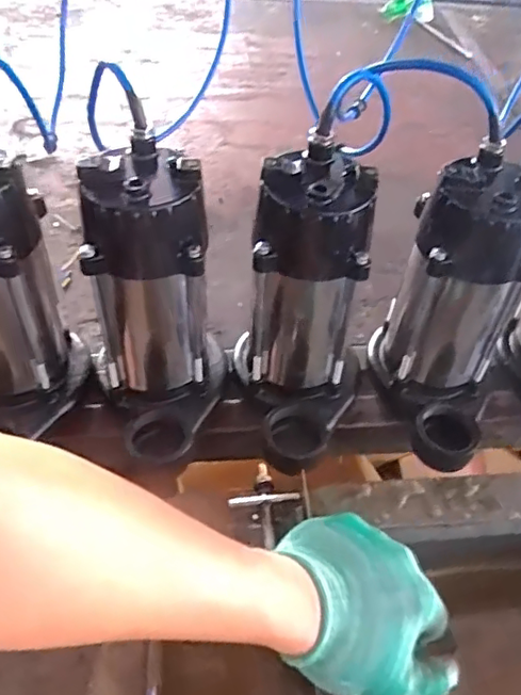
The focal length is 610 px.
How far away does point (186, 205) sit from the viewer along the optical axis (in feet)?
1.369

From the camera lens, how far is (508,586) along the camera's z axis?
0.605 m

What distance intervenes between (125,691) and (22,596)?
0.209m

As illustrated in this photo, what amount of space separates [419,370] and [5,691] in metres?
0.994

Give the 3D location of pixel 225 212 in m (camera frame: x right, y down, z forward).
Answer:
(-0.045, -0.172, 0.771)

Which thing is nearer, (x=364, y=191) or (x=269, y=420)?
(x=364, y=191)

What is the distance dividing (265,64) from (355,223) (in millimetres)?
740

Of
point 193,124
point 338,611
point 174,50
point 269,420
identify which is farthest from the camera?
point 174,50

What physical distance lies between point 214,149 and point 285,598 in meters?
0.676

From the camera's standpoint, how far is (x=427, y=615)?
15.49 inches

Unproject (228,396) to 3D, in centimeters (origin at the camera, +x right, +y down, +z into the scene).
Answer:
(-3.0, 4.5, 58.3)

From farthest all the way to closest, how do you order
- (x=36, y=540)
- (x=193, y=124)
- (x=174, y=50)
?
(x=174, y=50), (x=193, y=124), (x=36, y=540)

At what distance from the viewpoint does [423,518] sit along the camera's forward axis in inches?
20.27

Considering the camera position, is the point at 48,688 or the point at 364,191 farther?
the point at 48,688

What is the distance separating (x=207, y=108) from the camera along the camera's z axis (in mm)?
935

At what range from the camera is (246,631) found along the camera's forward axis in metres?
0.337

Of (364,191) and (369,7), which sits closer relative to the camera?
(364,191)

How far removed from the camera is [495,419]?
0.585 meters

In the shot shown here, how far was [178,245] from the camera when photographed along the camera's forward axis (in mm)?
428

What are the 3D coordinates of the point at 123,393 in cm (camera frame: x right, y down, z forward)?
(-12.0, 4.0, 54.5)

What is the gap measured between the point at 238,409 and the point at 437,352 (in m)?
0.193

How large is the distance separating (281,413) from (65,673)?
0.874m

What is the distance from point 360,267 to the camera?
447 mm
